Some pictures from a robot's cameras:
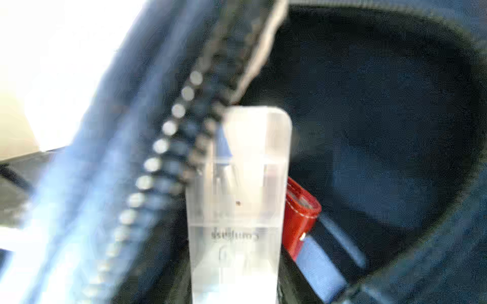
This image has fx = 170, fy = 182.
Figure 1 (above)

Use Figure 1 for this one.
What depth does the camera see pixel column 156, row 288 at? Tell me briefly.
The depth of pixel column 156, row 288 is 0.062 metres.

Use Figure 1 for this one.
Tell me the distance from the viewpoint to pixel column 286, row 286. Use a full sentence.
The distance from the camera to pixel column 286, row 286 is 0.068 metres.

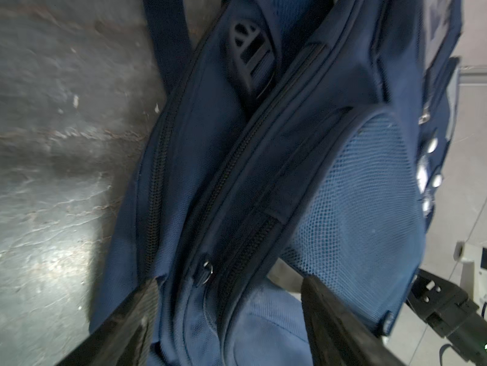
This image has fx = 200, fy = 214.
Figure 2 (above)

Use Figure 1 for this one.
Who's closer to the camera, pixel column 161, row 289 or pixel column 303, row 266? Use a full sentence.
Between pixel column 161, row 289 and pixel column 303, row 266, the one closer to the camera is pixel column 161, row 289.

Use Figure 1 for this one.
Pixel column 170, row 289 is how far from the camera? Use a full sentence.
In camera coordinates, pixel column 170, row 289 has a depth of 0.062 metres.

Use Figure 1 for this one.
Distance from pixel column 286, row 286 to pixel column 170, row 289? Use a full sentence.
The Euclidean distance from pixel column 170, row 289 to pixel column 286, row 286 measures 0.044 metres.

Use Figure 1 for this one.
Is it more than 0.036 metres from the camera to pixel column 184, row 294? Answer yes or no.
Yes

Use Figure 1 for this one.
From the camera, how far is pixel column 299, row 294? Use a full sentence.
Along the camera's viewing axis, pixel column 299, row 294 is 0.059 metres out.

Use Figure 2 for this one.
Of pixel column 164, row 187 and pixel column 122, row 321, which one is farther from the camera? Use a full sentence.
Depth comparison of pixel column 122, row 321 and pixel column 164, row 187: the farther is pixel column 164, row 187.

